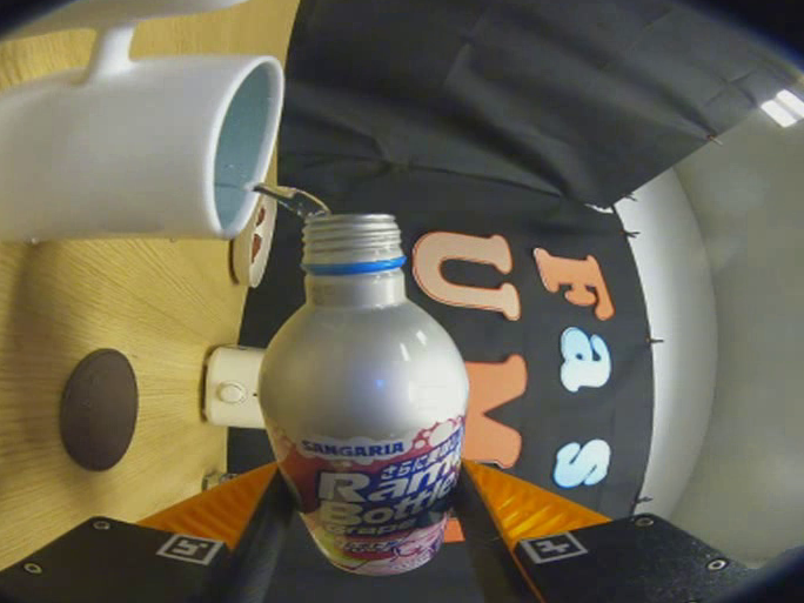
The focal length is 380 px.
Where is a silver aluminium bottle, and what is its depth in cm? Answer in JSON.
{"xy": [360, 374], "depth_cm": 9.4}
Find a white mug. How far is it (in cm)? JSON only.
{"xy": [114, 151], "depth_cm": 8.5}
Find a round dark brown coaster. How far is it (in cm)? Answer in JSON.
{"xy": [99, 403], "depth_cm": 18.9}
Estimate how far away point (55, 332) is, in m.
0.151
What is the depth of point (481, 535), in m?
0.096
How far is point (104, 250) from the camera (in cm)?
19.3
